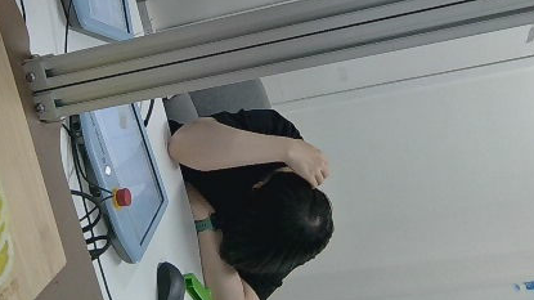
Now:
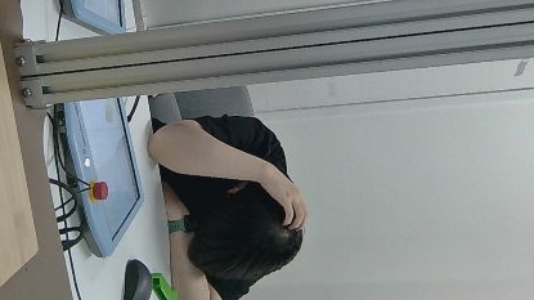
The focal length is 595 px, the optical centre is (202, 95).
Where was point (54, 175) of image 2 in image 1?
[76, 186]
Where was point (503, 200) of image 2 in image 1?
[531, 168]
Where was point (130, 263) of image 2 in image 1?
[161, 266]
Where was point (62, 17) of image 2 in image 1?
[69, 29]
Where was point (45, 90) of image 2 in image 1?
[58, 103]
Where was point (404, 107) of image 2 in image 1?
[421, 85]
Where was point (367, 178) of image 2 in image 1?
[390, 159]
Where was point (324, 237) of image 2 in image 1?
[353, 223]
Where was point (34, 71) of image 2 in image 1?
[44, 85]
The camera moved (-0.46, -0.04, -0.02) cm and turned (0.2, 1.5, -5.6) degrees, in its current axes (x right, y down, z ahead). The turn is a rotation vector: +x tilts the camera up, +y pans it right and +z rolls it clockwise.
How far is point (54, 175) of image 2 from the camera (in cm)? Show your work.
Same point in image 1: (76, 186)
Lens distortion: small
Without the rotation = (76, 186) rotated by (-0.2, -1.5, 5.6) degrees = (51, 175)
Shift in x = 51 − 54 = -3 px, too small to triangulate
Depth ≈ 88.1 cm
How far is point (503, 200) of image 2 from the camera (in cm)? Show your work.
Same point in image 1: (531, 168)
Lens distortion: small
Without the rotation = (531, 168) rotated by (-0.2, -1.5, 5.6) degrees = (503, 200)
Shift in x = 503 − 503 = 0 px, too small to triangulate
Depth ≈ 242.7 cm
